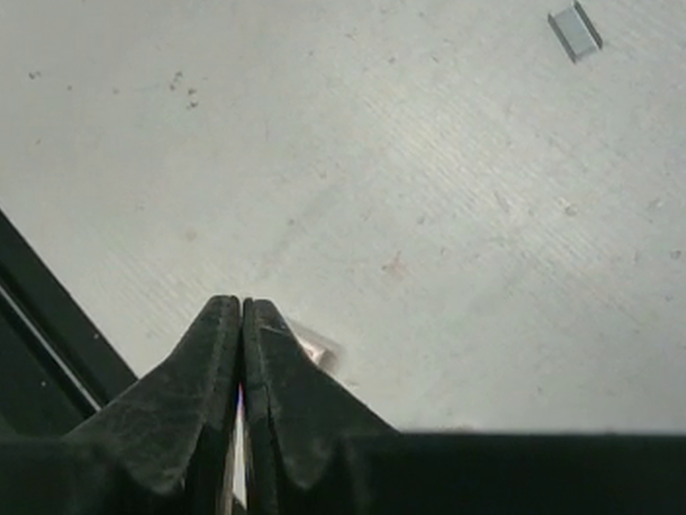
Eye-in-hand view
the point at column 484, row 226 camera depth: 34 centimetres
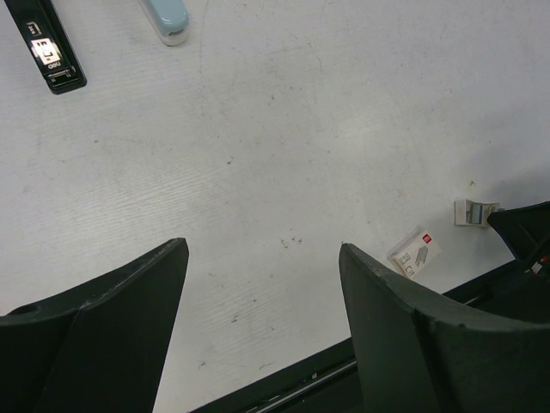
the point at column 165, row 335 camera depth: 12 centimetres
